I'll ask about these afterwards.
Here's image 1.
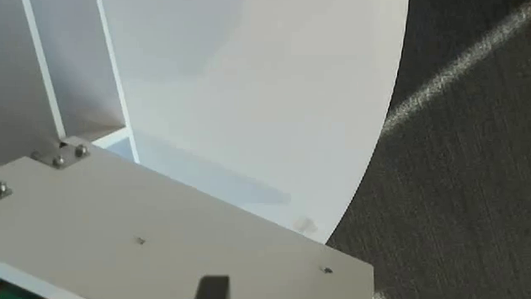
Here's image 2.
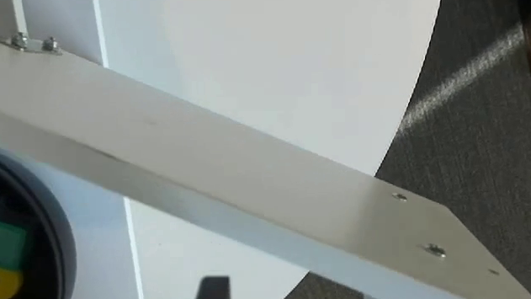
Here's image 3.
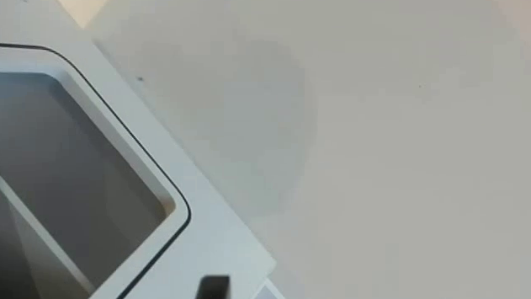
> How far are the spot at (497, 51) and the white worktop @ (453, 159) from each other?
Approx. 0.076 metres
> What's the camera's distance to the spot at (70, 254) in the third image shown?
Approx. 0.297 metres
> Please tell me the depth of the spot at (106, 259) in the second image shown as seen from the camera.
Approx. 0.457 metres
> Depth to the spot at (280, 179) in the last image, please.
Approx. 0.459 metres
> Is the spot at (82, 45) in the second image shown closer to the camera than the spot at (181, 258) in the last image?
Nope
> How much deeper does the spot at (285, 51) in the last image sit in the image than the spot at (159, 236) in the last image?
Approx. 0.116 metres
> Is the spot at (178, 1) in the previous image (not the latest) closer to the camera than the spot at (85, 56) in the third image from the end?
Yep
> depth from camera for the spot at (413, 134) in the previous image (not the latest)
Approx. 1.236 metres
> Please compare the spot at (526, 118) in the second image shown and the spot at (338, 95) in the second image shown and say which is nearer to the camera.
The spot at (338, 95) in the second image shown
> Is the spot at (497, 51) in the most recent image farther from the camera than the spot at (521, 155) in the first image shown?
Nope
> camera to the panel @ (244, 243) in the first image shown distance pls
Approx. 0.378 metres
